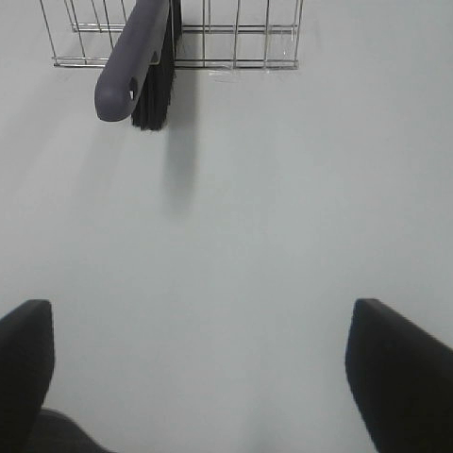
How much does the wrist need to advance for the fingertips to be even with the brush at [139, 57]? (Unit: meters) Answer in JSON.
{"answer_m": 0.292}
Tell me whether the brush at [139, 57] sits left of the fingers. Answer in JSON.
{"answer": true}
